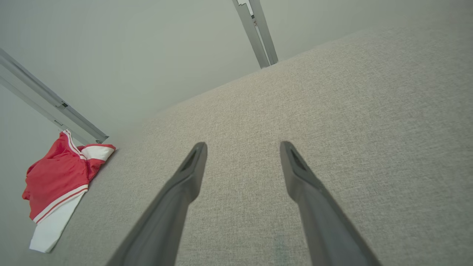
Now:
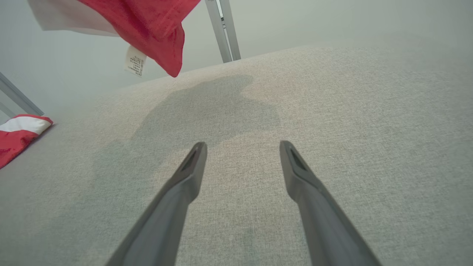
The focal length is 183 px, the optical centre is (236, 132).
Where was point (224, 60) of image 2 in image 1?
[261, 65]
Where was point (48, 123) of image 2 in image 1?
[111, 149]
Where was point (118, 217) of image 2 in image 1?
[188, 249]
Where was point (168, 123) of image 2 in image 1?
[221, 144]
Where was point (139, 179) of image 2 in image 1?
[202, 208]
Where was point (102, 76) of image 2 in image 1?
[149, 96]
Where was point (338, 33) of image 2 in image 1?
[389, 10]
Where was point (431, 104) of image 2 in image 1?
out of view
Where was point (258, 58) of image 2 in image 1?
[303, 58]
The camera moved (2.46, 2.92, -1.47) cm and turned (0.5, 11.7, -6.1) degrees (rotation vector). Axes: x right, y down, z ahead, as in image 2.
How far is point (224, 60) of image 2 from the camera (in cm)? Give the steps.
In image 1: (261, 65)
Lens distortion: small
Corrected for the turn = (261, 65) rotated by (-0.5, -11.7, 6.1) degrees = (230, 69)
Disparity in y = 69 - 60 = 9 px, too small to triangulate
Depth by eye ≈ 74.6 cm
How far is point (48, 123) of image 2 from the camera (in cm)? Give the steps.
In image 1: (111, 149)
Lens distortion: too large to triangulate
Depth by eye ≈ 38.8 cm
